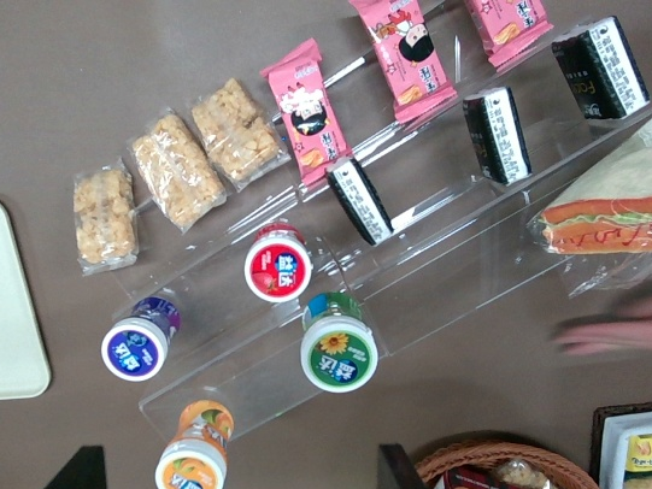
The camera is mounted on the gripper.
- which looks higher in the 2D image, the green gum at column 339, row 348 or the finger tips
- the green gum at column 339, row 348
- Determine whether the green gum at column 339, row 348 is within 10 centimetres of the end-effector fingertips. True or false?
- false
